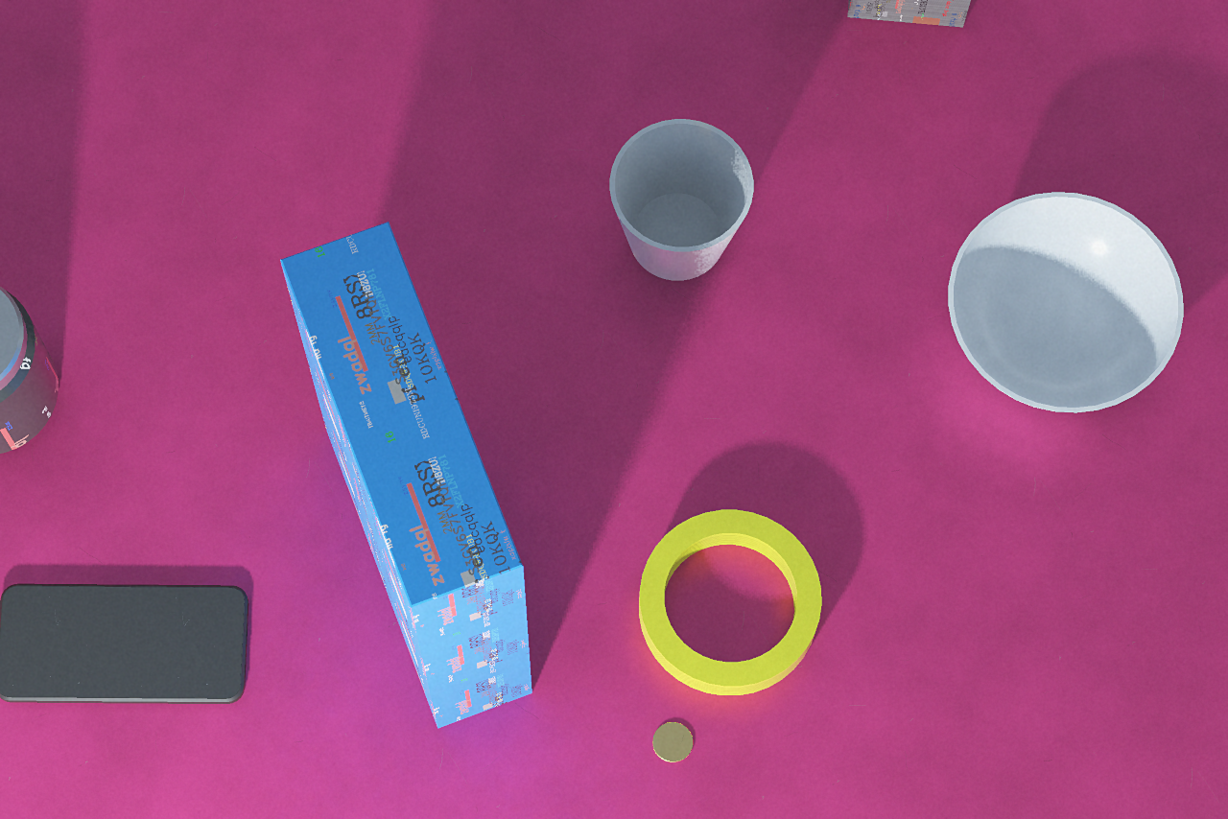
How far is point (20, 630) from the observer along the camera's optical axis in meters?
1.62

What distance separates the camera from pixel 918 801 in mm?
1606

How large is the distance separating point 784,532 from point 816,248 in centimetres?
18.8

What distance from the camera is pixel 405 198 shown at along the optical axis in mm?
1719

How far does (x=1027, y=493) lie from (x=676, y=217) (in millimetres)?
267

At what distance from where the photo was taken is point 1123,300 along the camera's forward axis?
1.69 m

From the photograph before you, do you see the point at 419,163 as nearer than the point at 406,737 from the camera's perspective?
No

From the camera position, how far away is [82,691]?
161.2 cm

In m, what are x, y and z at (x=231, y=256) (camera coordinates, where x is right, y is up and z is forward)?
(-0.229, 0.092, 1.706)

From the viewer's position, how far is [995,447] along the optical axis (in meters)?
1.67

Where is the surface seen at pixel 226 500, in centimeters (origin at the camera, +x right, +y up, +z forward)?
(-22.6, -5.3, 165.8)

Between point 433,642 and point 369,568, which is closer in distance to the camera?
point 433,642

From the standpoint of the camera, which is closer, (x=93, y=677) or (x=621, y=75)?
(x=93, y=677)

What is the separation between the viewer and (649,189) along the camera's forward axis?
170.3 cm

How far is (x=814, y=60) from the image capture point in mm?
1751

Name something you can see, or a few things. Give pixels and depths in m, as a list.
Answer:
- cup [680,196]: 1.717 m
- box [413,473]: 1.375 m

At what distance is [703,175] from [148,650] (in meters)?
0.43

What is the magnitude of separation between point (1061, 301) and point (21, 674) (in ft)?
2.12
